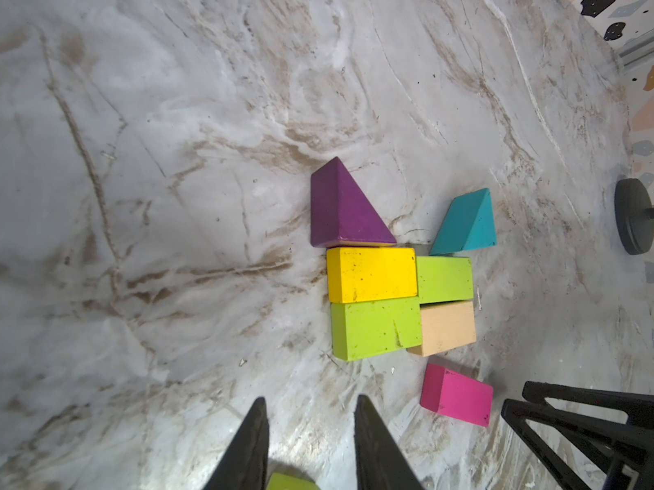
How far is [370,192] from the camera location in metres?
0.192

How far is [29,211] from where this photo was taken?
99mm

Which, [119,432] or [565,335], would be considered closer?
[119,432]

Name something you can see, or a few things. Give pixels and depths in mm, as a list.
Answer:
- teal triangle [467, 223]: 206 mm
- magenta block [456, 395]: 193 mm
- tan block [447, 326]: 197 mm
- purple triangle [342, 212]: 141 mm
- yellow block [371, 273]: 165 mm

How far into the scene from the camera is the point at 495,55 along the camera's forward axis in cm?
30.1

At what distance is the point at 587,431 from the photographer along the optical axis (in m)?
0.179

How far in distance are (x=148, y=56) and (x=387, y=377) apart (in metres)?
0.213

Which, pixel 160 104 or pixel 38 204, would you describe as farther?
pixel 160 104

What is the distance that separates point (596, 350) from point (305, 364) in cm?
41.4

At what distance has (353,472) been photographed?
0.528ft

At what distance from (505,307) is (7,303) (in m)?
0.332

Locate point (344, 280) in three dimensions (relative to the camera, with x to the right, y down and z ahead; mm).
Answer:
(9, 19, 154)

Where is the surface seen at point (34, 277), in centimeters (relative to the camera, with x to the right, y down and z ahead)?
(-11.1, 1.1, 9.8)

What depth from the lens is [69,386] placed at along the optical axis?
0.099 m

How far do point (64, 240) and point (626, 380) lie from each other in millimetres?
630

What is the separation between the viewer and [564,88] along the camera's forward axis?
1.277 ft

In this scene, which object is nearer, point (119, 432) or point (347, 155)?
point (119, 432)

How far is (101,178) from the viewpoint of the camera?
11.2cm
